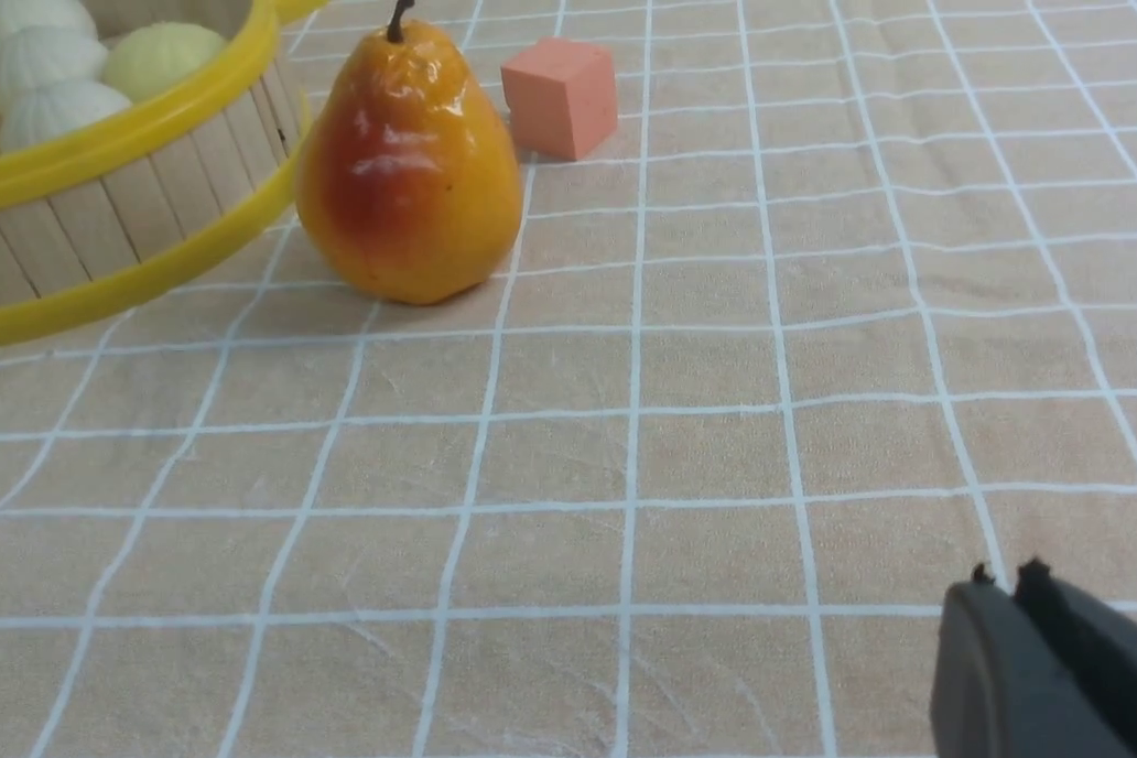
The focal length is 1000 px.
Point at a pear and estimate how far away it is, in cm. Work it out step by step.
Location: (410, 166)
Edge pixels: (339, 72), (475, 286)
Apparent span = √((475 - 339)² + (286 - 72)²) = 254 px
Real span ≈ 8.5 cm
Depth = focal length · real span / apparent span = 1000 · 8.5 / 254 = 33.5 cm
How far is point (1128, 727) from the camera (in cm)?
8.4
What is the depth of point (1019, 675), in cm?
9.1
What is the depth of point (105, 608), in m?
0.286
